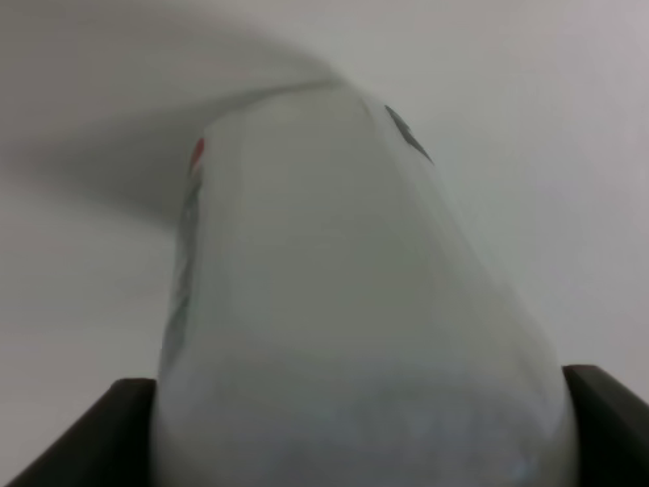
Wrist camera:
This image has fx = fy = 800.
From this vantage point, how far off is pixel <4, 390> in mm? Format: JSON
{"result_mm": 228}

What is the depth separation between pixel <98, 71> and pixel <153, 296>, the farther of the two in mm? Format: JSON
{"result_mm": 31}

How far from the camera would you say pixel <481, 471> is in mm? Format: JSON
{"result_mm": 81}

What distance is pixel <394, 66> from the camera at in mm? Format: JSON
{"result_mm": 198}

Give me the direct distance from pixel <540, 71> to pixel <481, 471>. Report lengths in mm. Format: JSON
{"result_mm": 145}

I need the actual distance from pixel <394, 66> to pixel <154, 3>, not the on-screen one. Report lengths in mm. Format: JSON
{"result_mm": 59}

What's the distance to pixel <540, 71> from the camera position in mm? Format: JSON
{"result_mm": 204}

How far from the camera would you say pixel <154, 3> is in mm? Format: JSON
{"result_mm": 184}

